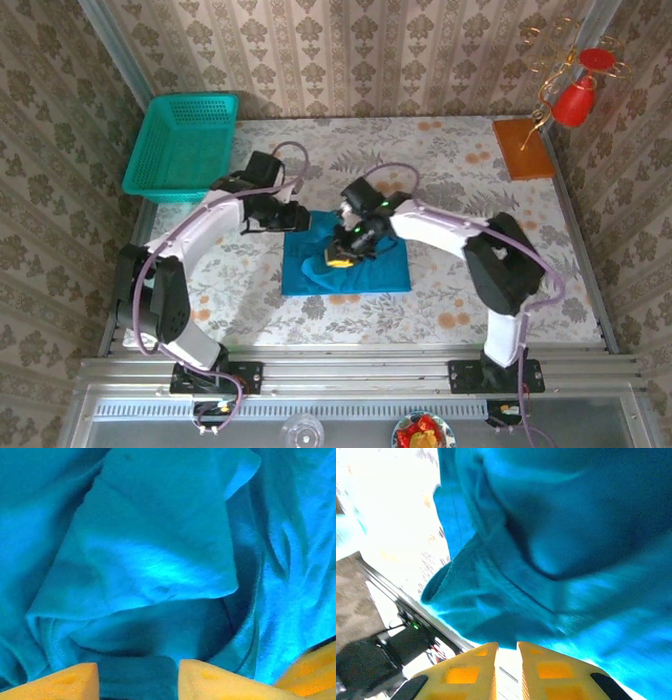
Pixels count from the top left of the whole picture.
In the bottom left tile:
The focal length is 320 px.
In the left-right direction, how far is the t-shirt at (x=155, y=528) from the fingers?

Right 0.8 cm

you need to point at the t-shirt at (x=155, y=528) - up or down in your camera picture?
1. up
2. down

1.

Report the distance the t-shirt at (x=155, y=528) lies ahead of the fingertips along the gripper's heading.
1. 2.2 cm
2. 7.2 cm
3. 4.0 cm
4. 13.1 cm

2.

